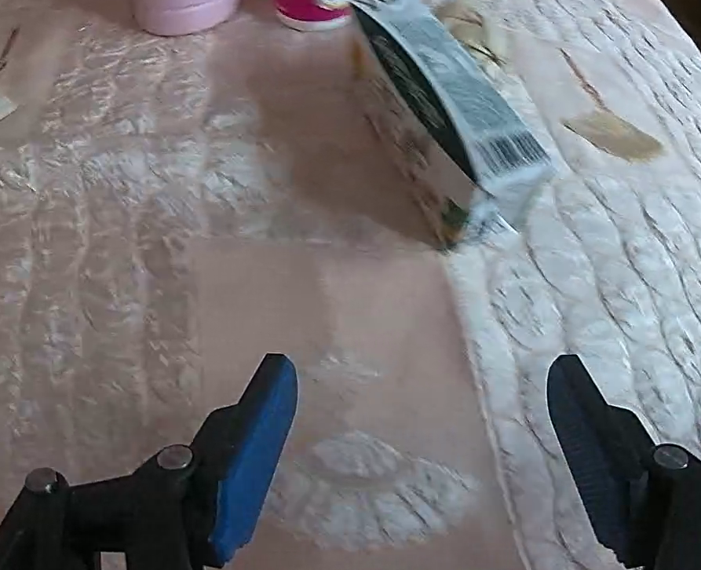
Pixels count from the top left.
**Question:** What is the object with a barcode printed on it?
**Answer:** A box

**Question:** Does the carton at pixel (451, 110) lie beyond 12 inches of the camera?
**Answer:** nope

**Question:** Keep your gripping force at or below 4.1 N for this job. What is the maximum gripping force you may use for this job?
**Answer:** The maximum gripping force is 4.1 N.

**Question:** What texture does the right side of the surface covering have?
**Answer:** Whitish, wavy embossed lines

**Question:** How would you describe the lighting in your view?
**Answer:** Dim and uneven, with soft shadows

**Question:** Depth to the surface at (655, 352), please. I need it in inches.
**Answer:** 7.1

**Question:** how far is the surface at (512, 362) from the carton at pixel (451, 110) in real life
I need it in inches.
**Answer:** 3.8

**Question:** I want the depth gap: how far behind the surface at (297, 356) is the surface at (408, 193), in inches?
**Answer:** 1.5

